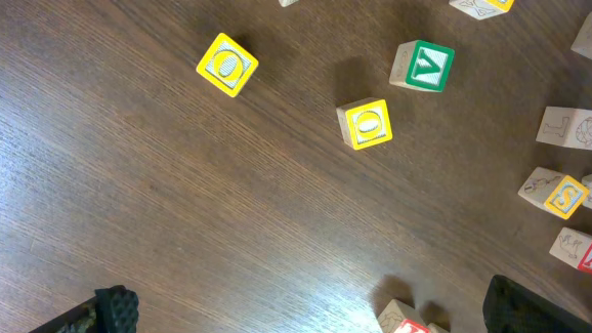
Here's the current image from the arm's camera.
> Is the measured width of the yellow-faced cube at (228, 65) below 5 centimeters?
Yes.
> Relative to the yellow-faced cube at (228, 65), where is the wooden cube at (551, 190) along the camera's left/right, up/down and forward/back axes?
25.8 centimeters right, then 8.3 centimeters down, then 5.9 centimeters forward.
